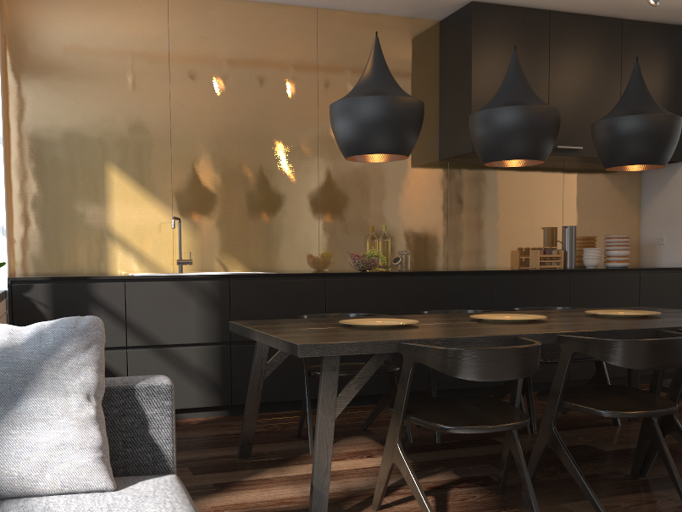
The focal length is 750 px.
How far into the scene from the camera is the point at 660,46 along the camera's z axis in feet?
20.0

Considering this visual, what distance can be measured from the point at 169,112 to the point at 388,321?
101 inches

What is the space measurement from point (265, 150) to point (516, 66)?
230 centimetres

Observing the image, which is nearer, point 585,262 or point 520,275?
point 520,275

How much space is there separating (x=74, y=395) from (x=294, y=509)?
4.49 ft

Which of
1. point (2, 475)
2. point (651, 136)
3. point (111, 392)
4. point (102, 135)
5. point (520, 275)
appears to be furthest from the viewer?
point (520, 275)

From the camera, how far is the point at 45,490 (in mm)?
1636

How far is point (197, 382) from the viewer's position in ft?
14.8

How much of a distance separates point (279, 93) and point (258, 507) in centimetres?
336

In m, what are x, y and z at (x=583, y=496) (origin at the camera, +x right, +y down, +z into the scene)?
(0.99, 0.98, 3.04)

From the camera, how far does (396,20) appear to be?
5.79 m

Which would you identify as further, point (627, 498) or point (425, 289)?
point (425, 289)

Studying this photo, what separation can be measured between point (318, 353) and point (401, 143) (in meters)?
1.05

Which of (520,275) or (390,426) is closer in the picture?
(390,426)

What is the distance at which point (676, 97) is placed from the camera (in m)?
6.15

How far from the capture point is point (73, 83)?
16.2 ft

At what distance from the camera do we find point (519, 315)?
146 inches

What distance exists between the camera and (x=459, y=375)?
8.31ft

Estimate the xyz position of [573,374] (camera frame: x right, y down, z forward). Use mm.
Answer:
(1699, 869, 5519)

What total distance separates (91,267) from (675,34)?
189 inches

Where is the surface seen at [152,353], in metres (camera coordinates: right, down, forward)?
(-1.13, 0.58, 4.42)

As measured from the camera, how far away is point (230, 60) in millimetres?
5326

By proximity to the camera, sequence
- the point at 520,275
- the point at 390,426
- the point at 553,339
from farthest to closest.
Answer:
the point at 520,275, the point at 553,339, the point at 390,426
